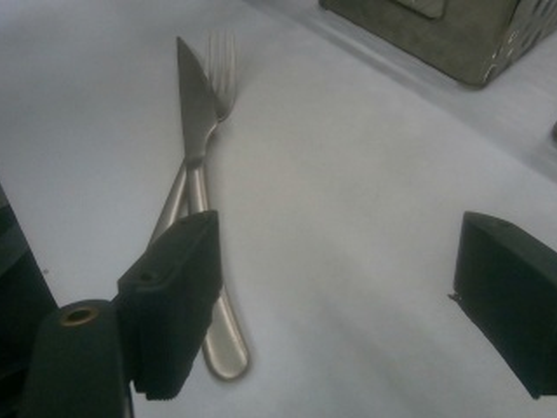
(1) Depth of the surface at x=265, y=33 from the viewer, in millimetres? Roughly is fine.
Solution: Looks like 283 millimeters.
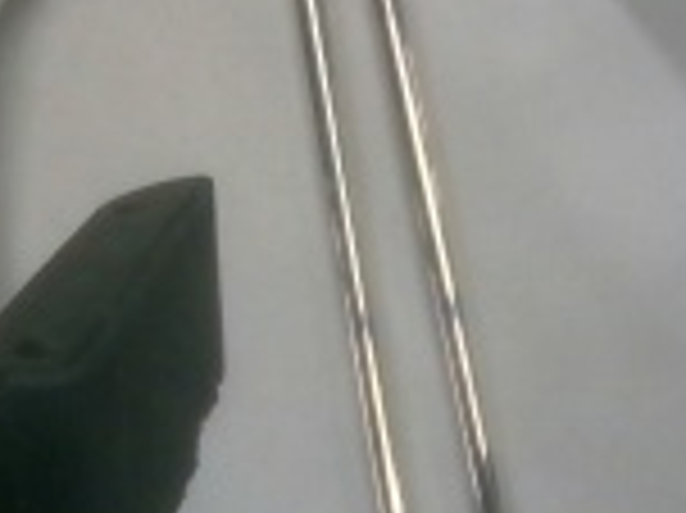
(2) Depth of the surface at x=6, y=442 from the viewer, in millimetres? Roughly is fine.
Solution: Looks like 68 millimeters.
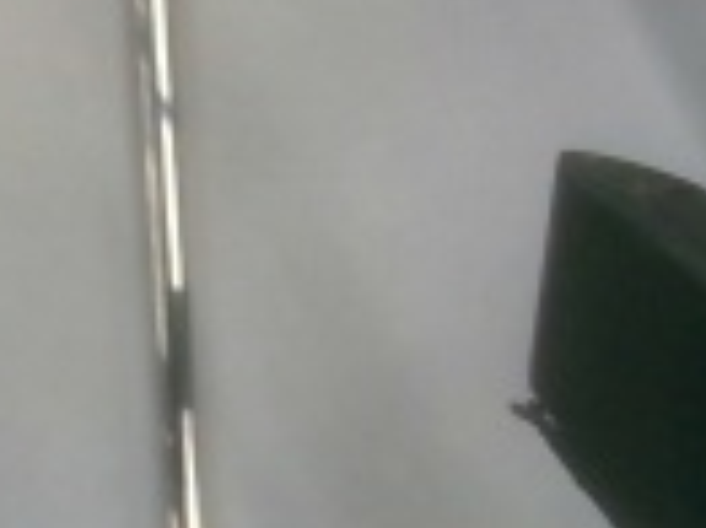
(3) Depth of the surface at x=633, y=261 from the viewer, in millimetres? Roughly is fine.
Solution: Looks like 94 millimeters.
